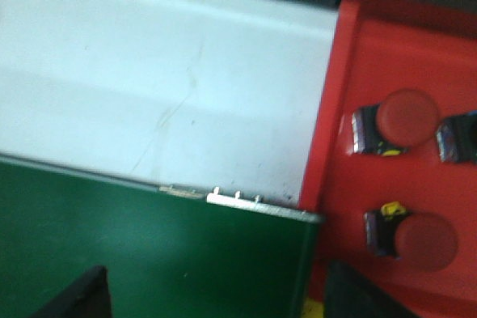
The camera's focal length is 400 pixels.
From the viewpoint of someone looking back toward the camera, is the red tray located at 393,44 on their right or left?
Left
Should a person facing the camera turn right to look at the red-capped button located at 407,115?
No
